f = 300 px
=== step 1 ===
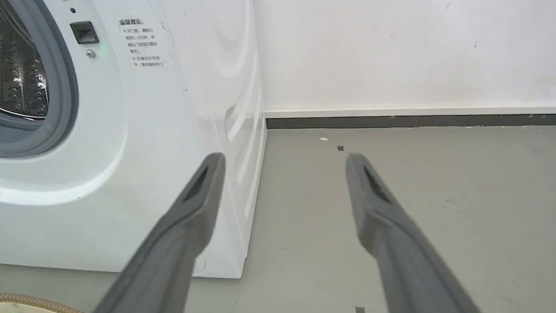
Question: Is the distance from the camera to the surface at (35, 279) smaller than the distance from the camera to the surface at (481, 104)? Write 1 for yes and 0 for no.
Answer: 1

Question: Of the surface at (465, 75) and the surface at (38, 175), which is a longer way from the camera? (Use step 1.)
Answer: The surface at (465, 75) is further away.

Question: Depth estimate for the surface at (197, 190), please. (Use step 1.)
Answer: I'd estimate 9.5cm.

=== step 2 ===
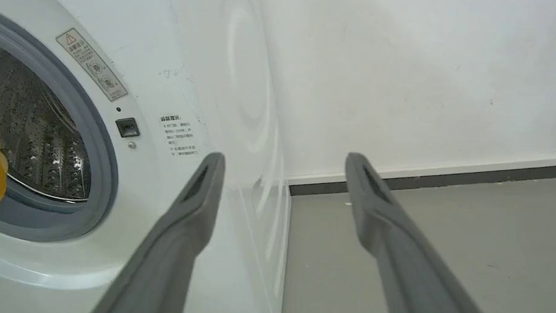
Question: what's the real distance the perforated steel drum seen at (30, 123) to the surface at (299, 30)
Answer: 69.8cm or so.

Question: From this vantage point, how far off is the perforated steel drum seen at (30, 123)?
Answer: Looks like 71.7cm.

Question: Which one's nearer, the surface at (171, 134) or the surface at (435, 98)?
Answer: The surface at (171, 134) is nearer.

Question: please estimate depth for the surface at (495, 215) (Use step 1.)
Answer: The camera is 66.2cm from the surface at (495, 215).

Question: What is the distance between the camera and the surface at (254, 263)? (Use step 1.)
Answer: Depth: 62.4cm.

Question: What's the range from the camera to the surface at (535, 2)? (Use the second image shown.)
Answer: Close to 65.3cm.

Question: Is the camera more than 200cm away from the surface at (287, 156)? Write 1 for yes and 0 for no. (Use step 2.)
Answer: 0

